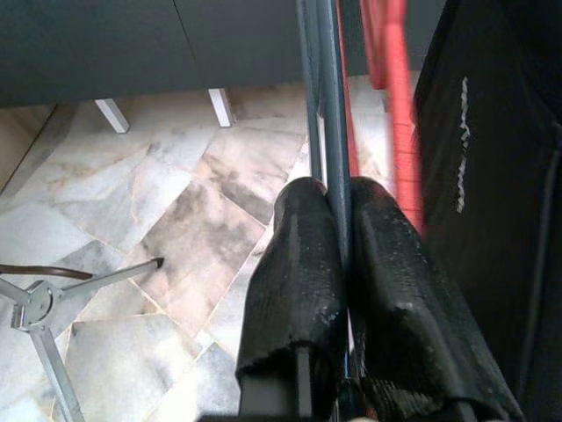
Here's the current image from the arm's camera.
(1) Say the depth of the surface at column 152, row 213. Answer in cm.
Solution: about 103.0 centimeters
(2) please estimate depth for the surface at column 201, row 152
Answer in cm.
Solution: about 114.6 centimeters
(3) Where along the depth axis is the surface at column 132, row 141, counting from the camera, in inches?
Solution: about 48.2 inches
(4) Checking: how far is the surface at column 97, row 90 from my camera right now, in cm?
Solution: about 100.3 centimeters
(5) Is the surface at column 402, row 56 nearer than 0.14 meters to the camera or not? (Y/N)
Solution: Y
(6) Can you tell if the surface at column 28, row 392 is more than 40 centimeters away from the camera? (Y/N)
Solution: Y
